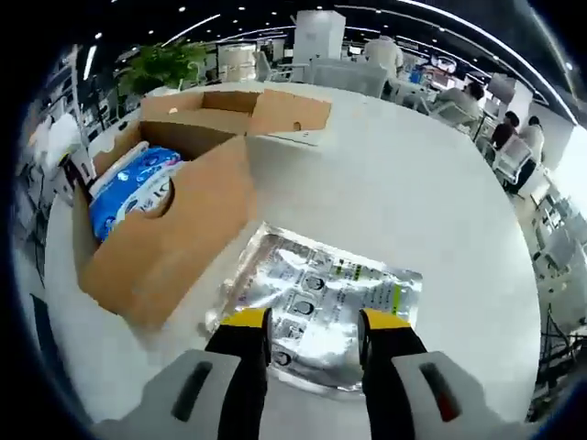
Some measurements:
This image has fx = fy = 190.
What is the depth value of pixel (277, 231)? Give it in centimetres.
17.9 cm
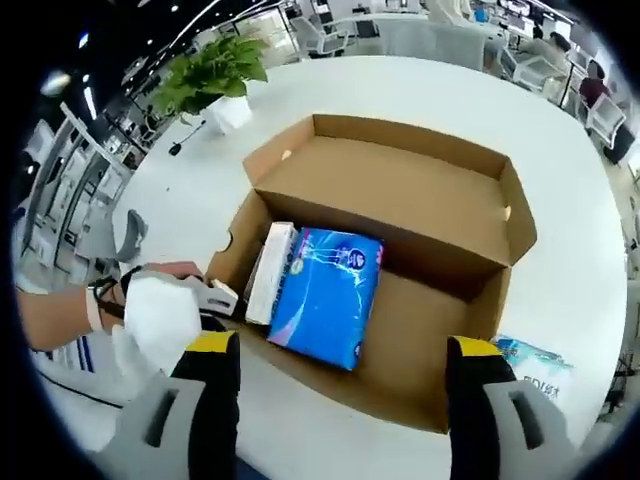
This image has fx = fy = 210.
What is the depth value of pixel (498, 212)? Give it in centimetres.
17.6 cm
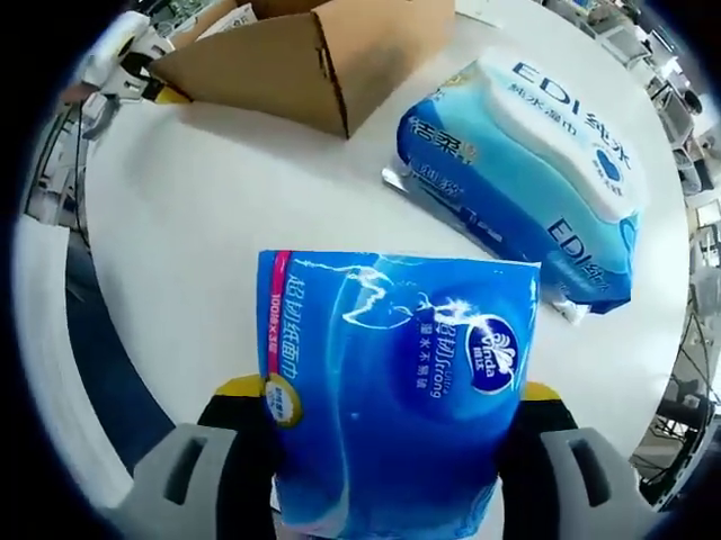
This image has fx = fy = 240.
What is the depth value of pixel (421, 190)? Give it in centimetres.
12.4 cm
